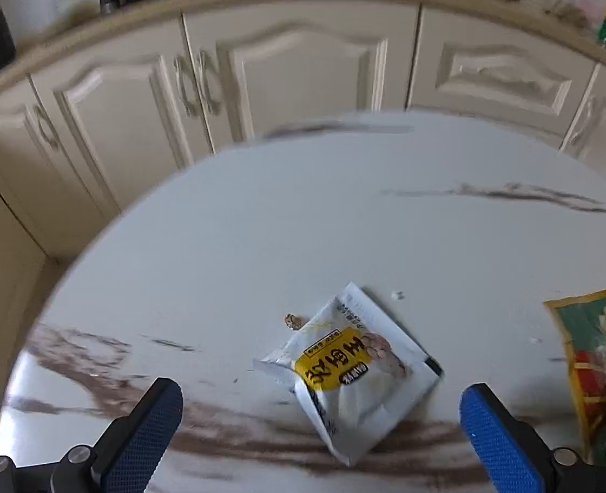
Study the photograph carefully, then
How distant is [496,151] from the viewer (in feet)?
0.684

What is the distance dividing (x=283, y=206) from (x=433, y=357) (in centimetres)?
10.6

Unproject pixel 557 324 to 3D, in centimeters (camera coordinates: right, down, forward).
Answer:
(11.7, 3.2, 12.2)

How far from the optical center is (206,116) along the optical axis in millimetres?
632

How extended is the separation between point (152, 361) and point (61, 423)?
57mm

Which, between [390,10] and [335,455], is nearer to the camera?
[335,455]

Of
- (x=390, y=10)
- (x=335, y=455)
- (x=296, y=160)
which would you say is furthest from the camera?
(x=390, y=10)

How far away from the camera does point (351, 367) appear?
0.370ft

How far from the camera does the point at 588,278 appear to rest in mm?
137

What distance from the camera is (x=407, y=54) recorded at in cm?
50.8

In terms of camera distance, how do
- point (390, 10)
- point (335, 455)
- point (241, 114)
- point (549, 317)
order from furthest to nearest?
point (241, 114) > point (390, 10) > point (549, 317) > point (335, 455)

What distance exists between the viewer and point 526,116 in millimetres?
553

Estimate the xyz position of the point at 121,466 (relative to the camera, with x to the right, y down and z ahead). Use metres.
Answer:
(-0.046, 0.052, 0.062)

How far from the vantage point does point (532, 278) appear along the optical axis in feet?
0.458

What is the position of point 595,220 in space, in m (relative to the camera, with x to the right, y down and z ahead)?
(0.193, -0.026, 0.165)

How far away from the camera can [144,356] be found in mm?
128

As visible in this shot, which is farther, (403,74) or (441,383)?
(403,74)

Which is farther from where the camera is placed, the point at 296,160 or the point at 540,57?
the point at 540,57

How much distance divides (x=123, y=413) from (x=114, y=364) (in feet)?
0.076

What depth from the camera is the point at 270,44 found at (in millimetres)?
514

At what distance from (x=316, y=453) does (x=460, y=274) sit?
3.91 inches

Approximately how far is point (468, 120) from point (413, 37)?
0.359m

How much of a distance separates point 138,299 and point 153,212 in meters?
0.059
